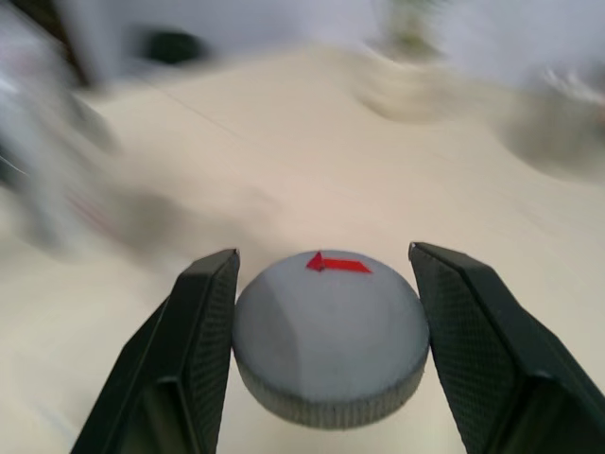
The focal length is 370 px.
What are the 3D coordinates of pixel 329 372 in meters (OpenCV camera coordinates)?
(0.006, 0.029, 0.073)

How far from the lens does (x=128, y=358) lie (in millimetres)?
63

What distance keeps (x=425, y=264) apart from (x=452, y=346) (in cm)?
2.3

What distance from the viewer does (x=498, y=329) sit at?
6.2 centimetres

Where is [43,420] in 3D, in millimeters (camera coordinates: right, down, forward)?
(-142, 110, 207)

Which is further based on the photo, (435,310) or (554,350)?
(435,310)

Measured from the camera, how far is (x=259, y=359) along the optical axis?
77mm

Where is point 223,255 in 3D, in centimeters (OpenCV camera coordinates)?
(-1.8, 0.7, 9.1)

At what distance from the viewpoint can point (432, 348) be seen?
0.084 meters

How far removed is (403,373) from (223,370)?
0.118 feet

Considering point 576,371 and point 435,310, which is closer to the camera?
point 576,371

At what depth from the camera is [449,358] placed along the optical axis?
0.076 metres

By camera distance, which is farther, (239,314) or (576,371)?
(239,314)

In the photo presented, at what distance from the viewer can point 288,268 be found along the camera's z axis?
100 millimetres

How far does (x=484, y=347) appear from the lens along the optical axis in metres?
0.064

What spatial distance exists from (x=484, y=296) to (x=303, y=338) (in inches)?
1.44

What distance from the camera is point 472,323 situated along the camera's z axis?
0.222 ft

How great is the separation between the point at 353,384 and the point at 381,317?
0.018m

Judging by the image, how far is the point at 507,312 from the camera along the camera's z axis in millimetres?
65

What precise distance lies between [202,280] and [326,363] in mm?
30
